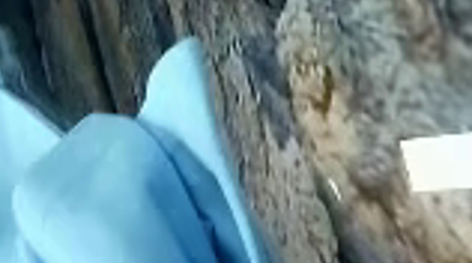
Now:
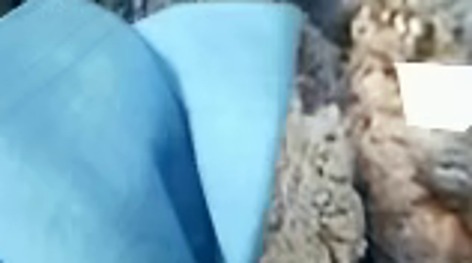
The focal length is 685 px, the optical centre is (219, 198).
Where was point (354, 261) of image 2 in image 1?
[333, 256]
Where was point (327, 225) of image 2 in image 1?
[311, 231]
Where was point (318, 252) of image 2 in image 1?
[311, 254]
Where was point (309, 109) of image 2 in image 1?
[281, 146]
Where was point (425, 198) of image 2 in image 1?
[358, 195]
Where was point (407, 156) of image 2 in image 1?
[340, 166]
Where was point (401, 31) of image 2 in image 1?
[314, 76]
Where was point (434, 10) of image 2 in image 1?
[327, 57]
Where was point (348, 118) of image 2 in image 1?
[303, 146]
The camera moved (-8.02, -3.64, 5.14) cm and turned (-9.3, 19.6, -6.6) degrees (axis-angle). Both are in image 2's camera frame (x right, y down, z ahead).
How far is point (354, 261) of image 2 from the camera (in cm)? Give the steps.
Same point in image 1: (333, 256)
Lens distortion: small
With the camera's turn undone = (333, 256) rotated by (9.3, -19.6, 6.6) degrees = (95, 143)
Disparity in x = 95 - 354 = -259 px
Pixels from centre = 95 - 219 = -124 px
Depth = (focal length × move right - pixels from centre × move ahead) / disparity = (685 × (-8.02) - (-124) × 5.14) / (-259) = (-5493.7 - (-637.36)) / (-259) = -4856.34 / (-259) = 18.8 cm
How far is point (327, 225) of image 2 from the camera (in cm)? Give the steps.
Same point in image 1: (311, 231)
Lens distortion: small
With the camera's turn undone = (311, 231) rotated by (9.3, -19.6, 6.6) degrees = (76, 115)
Disparity in x = 76 - 327 = -251 px
Pixels from centre = 76 - 219 = -143 px
Depth = (focal length × move right - pixels from centre × move ahead) / disparity = (685 × (-8.02) - (-143) × 5.14) / (-251) = (-5493.7 - (-735.02)) / (-251) = -4758.68 / (-251) = 19.0 cm
